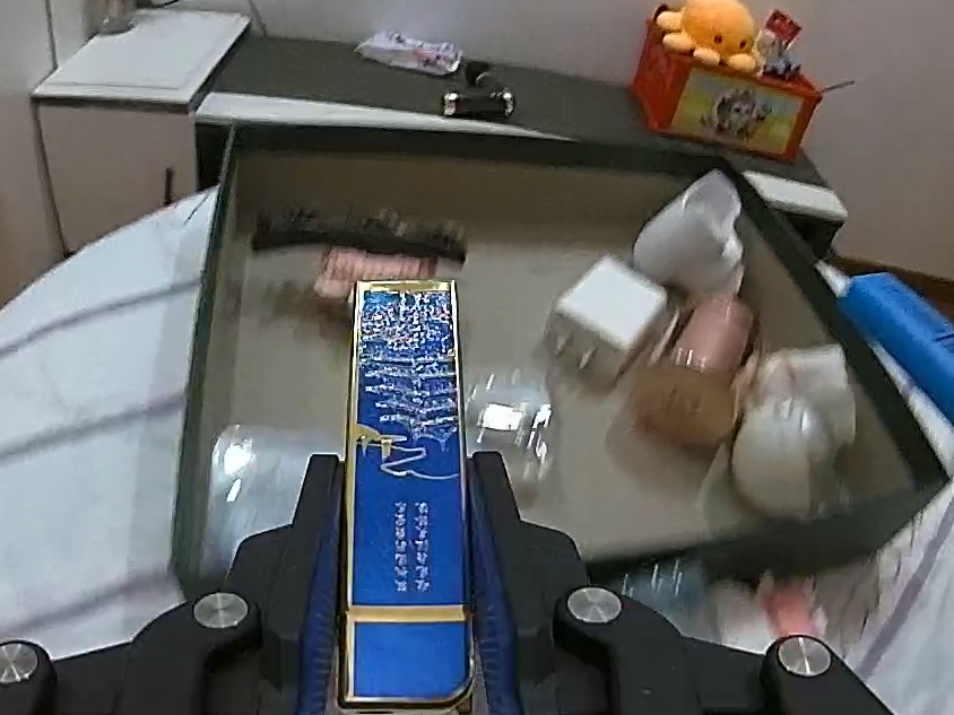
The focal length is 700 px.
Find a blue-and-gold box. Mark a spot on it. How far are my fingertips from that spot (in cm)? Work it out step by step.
Where the fingertips would meet: pixel (394, 479), depth ≈ 13.1 cm
Blue-and-gold box: pixel (404, 636), depth ≈ 9.9 cm
Forward = object depth − fingertip depth = 9.9 − 13.1 = -3.2 cm
Right of the fingertips ≈ 0.1 cm
Down from the fingertips ≈ 1.8 cm
Distance = √(forward² + right² + down²) = √((-3.2)² + 0.1² + 1.8²) = 3.7 cm
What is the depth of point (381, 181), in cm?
35.4
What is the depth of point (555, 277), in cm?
35.1
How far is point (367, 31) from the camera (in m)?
1.34
